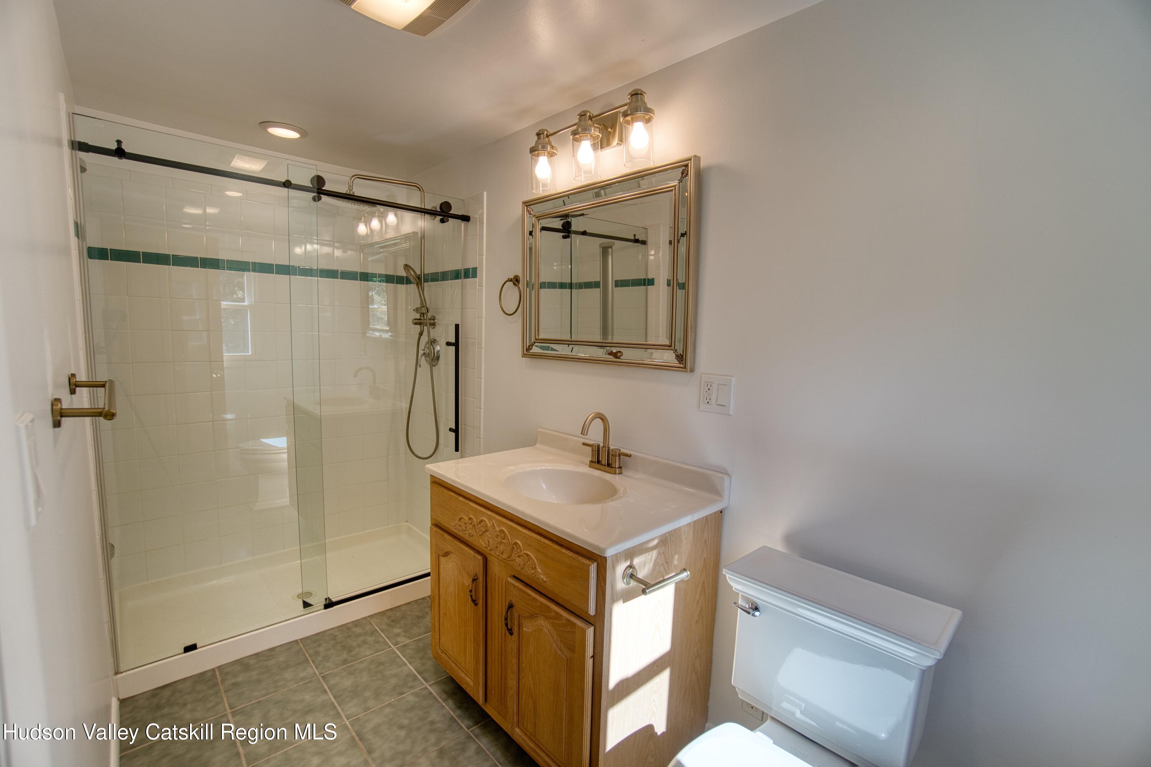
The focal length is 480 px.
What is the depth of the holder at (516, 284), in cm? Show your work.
Opposite edges: (510, 277), (510, 316)
Real size ≈ 18.5 cm
Size in pixels = 316 − 277 = 39 px
Depth = focal length × real size ÷ size in pixels = 480 × 18.5 ÷ 39 = 227.7 cm
